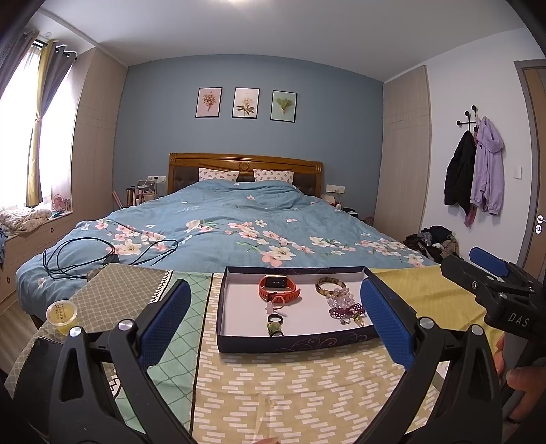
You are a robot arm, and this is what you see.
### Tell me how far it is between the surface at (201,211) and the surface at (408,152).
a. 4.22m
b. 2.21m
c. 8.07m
b

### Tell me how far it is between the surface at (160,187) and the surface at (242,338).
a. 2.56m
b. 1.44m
a

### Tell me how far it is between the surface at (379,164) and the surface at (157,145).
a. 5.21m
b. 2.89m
b

